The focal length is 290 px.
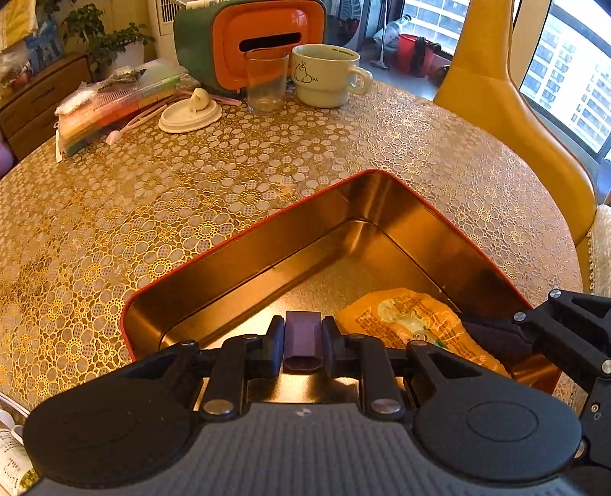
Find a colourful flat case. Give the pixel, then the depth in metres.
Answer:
(114, 107), 0.281 metres

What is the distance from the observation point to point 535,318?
105mm

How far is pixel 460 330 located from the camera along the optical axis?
142 mm

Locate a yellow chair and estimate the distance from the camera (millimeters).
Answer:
[508, 114], 564 millimeters

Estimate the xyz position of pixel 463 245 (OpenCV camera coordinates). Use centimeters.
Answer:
(9.8, -0.5, 15.5)

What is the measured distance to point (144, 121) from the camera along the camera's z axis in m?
0.317

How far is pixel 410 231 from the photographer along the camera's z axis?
0.189m

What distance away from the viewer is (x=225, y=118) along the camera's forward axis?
32.3 centimetres

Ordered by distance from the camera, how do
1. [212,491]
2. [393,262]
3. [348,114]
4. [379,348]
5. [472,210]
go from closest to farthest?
[212,491]
[379,348]
[393,262]
[472,210]
[348,114]

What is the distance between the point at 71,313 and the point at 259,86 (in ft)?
1.006

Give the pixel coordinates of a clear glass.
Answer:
(265, 82)

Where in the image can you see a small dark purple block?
(303, 343)

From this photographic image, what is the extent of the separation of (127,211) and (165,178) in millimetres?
52

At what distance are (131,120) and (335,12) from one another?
5.695 ft

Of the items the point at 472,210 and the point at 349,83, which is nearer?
the point at 472,210

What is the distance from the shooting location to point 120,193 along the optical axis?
243 mm

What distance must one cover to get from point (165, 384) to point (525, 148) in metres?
0.888

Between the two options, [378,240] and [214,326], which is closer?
[214,326]

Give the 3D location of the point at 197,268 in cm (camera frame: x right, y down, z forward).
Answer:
(-5.3, 0.7, 13.8)

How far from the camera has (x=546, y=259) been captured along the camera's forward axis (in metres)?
0.229

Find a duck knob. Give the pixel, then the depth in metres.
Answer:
(200, 98), 0.309 metres

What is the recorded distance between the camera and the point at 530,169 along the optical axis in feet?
1.080

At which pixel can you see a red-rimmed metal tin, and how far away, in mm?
(248, 244), 153 mm
